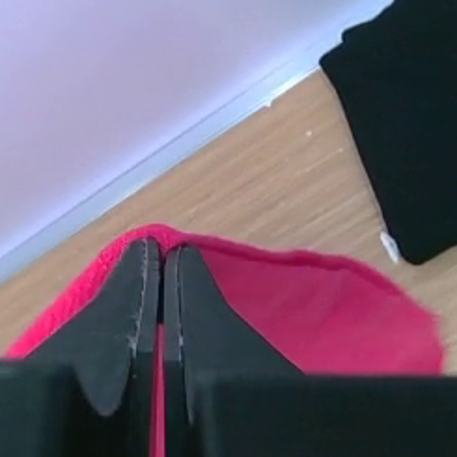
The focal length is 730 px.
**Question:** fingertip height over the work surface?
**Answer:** Around 46.8 cm.

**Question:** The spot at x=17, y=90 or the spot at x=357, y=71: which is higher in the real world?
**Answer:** The spot at x=17, y=90.

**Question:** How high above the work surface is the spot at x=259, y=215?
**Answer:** Around 0.0 cm.

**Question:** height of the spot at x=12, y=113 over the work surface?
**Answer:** Around 16.3 cm.

